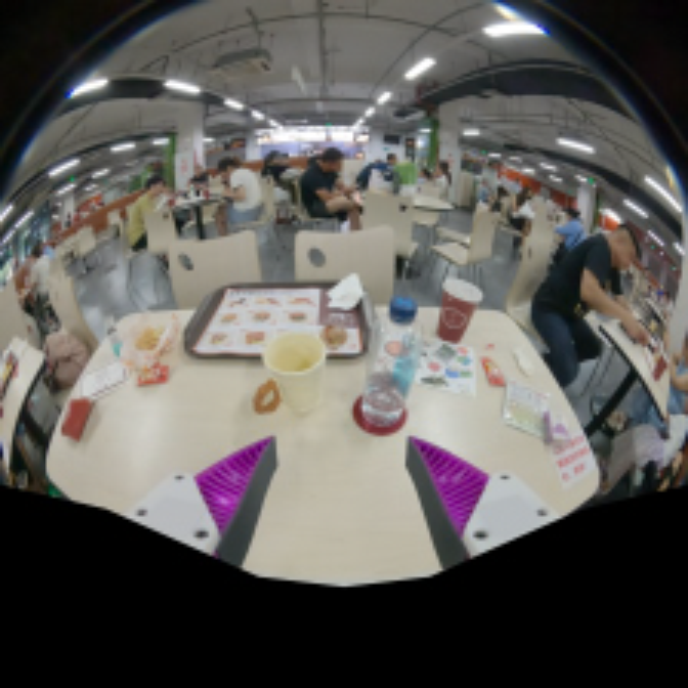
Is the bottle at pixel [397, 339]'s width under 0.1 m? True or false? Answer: True.
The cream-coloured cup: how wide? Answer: 0.067 m.
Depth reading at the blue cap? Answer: 0.292 m.
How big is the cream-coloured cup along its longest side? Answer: 0.119 m.
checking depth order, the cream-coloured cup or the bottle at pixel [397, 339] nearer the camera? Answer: The bottle.
